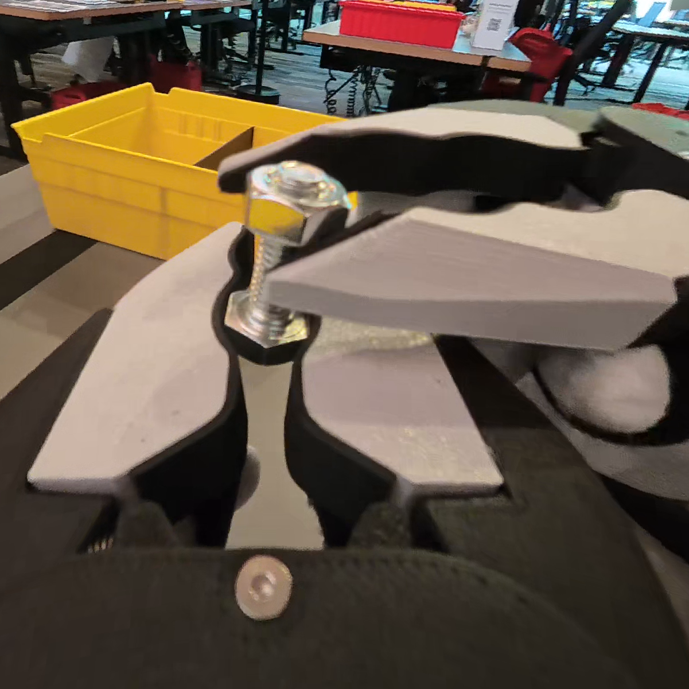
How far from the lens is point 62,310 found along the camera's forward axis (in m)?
0.322

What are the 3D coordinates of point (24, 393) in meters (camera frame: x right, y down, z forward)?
(-0.052, 0.008, 0.070)

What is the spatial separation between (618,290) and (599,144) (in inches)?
2.81

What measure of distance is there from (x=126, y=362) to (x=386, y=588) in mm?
52

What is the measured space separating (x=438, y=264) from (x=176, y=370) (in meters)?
0.047

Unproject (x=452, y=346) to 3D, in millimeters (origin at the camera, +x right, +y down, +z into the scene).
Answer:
(19, -1, 91)

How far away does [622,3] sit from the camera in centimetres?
212.1

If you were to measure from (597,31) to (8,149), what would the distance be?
2.945 meters

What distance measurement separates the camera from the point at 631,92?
5.069 meters

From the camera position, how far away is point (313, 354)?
85 millimetres

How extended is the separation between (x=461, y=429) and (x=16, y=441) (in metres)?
0.066

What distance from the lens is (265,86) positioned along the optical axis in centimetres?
361.5

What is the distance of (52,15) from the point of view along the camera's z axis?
151.7 cm

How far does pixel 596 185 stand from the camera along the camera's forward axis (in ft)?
0.445

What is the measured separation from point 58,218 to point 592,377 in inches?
17.46

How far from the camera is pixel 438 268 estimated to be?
0.248ft

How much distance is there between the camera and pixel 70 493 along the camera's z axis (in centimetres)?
6.1

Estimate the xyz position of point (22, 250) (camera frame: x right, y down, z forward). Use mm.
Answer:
(-290, -83, 365)
